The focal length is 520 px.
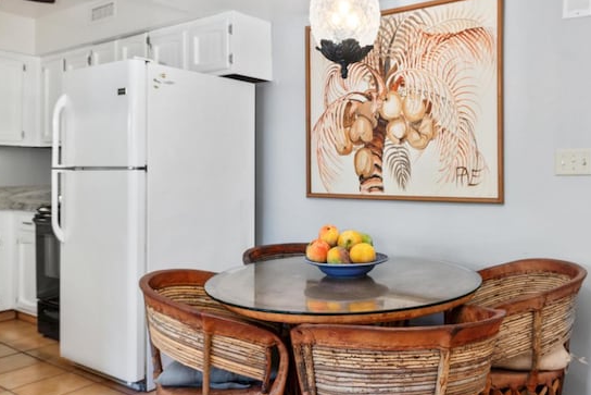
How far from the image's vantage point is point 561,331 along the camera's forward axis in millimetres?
1940

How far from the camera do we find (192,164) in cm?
295

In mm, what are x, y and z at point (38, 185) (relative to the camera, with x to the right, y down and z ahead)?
(-2458, -114, 4908)

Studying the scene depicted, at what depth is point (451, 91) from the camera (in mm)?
2633

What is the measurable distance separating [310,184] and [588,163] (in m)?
1.46

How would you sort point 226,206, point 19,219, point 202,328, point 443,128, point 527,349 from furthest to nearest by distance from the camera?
point 19,219 → point 226,206 → point 443,128 → point 527,349 → point 202,328

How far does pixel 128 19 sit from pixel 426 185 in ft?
7.85

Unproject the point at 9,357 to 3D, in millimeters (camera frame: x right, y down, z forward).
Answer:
(-1859, 1037, 3345)

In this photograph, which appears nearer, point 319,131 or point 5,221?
point 319,131

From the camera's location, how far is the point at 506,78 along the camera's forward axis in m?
2.50

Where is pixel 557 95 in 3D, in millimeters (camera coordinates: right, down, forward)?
(1195, -466, 2386)

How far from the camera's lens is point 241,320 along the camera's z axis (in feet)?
6.72

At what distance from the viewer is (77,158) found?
9.69 ft

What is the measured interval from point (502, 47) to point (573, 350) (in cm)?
144

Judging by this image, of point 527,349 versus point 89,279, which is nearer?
point 527,349

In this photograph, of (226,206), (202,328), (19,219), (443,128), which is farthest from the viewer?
(19,219)

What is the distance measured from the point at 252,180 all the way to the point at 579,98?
1851 millimetres

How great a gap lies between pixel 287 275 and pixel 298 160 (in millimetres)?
1253

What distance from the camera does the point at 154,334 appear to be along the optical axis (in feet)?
5.65

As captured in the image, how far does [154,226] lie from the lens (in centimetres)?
276

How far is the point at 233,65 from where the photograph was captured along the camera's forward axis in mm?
3108

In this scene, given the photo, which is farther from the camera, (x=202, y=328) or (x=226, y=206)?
(x=226, y=206)

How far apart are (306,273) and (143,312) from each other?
105cm
